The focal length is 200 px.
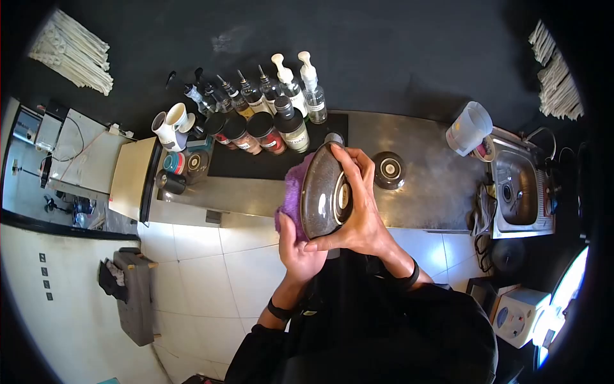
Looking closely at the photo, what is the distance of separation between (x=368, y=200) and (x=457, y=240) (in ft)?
5.21

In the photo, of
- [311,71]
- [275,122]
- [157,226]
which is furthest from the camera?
[157,226]

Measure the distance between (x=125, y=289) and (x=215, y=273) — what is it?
119.9cm

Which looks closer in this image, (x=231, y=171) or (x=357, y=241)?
(x=357, y=241)

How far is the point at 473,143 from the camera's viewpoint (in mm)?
468

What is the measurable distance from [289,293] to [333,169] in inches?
8.10

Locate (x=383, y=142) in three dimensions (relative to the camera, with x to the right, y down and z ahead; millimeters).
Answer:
(344, -194, 701)

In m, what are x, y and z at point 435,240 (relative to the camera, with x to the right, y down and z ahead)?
(1.087, 0.377, 1.217)

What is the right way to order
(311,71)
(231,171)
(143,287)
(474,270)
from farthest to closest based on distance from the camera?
(143,287), (474,270), (231,171), (311,71)

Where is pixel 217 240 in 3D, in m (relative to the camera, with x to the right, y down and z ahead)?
(-0.710, 0.432, 1.642)

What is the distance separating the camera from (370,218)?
0.24 meters

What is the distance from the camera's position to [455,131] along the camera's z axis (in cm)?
55.3

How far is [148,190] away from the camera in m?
0.88

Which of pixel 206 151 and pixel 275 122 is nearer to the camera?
pixel 275 122

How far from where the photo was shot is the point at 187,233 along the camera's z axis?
1.73 meters

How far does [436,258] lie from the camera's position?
3.864 ft

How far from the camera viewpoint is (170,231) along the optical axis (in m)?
1.79

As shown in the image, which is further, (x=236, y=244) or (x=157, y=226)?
(x=157, y=226)

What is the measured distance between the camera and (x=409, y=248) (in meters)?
1.18

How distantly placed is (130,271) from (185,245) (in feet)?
2.49

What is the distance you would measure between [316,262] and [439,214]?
0.62m

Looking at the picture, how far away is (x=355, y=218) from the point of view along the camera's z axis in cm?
24.7

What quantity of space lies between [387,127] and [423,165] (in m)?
0.21
